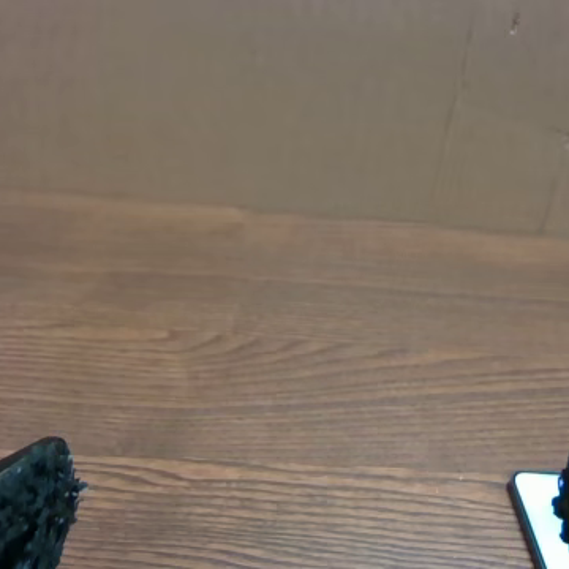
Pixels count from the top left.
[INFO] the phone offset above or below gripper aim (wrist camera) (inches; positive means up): -6.4
